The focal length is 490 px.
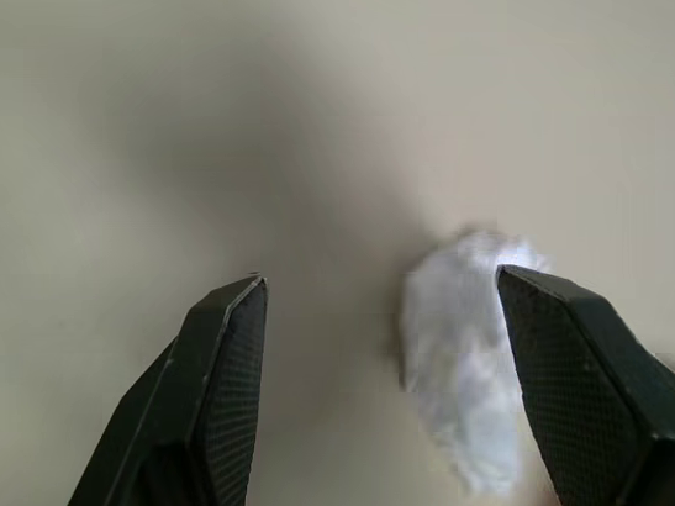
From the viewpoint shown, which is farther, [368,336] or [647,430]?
[368,336]

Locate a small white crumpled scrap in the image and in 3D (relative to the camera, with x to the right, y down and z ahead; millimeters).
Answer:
(463, 342), at (34, 24, 130)

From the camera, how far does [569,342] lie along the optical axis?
0.07 meters

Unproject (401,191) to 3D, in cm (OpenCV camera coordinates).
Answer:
(1.9, -1.8, 14.7)

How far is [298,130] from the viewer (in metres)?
0.14

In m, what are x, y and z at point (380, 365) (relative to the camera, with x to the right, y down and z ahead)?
(0.011, 0.028, 0.121)

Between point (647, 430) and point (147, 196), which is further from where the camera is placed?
point (147, 196)

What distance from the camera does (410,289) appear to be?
136mm

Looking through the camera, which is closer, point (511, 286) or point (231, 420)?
point (231, 420)

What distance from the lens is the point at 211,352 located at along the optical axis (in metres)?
0.07

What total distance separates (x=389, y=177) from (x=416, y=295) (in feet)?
0.12

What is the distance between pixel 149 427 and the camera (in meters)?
0.06

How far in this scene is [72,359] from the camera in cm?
9.4

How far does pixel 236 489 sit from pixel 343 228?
0.252 ft

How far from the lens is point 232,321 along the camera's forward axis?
0.07 metres

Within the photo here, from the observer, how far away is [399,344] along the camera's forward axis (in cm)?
12.7

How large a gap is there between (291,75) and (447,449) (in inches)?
4.30

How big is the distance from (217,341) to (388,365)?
6.2cm
